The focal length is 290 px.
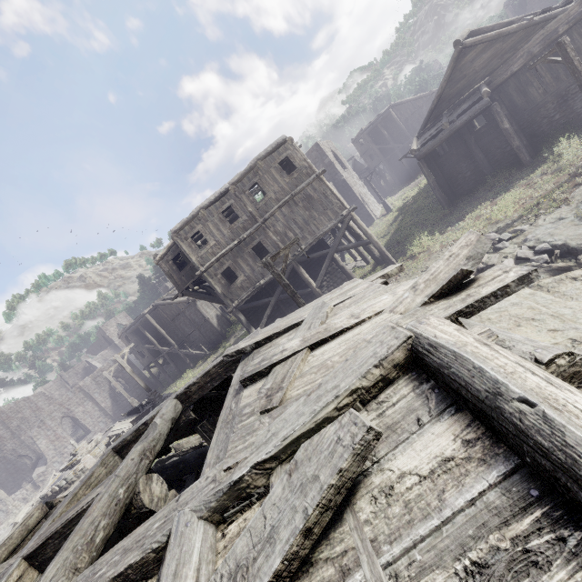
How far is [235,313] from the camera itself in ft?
57.7

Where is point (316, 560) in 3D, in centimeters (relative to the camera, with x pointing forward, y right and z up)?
(152, 13, -140)

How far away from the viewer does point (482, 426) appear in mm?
1480

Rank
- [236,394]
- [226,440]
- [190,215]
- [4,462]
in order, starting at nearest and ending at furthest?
[226,440] → [236,394] → [190,215] → [4,462]

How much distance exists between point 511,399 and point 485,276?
213 centimetres

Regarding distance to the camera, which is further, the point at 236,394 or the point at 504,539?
the point at 236,394

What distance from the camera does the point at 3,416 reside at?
47219mm

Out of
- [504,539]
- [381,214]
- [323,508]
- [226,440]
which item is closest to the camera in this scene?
[504,539]

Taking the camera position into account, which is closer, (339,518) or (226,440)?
(339,518)

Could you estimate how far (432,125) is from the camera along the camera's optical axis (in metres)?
19.7

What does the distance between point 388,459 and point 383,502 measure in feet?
0.71

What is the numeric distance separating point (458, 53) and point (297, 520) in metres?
23.7

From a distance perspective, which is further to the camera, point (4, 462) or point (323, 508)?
point (4, 462)

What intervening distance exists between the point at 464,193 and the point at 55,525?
82.7 ft

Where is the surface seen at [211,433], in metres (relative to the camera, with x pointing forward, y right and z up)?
(6.95, -1.90, -3.40)

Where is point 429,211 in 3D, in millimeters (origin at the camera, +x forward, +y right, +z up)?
(22031, 10499, 6024)

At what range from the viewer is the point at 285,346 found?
4102 millimetres

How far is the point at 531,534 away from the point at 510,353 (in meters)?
0.79

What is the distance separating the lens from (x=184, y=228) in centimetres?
1722

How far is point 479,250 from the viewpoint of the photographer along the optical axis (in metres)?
3.04

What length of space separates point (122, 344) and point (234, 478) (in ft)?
239

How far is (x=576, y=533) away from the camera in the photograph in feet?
3.38

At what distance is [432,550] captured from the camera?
1248 millimetres
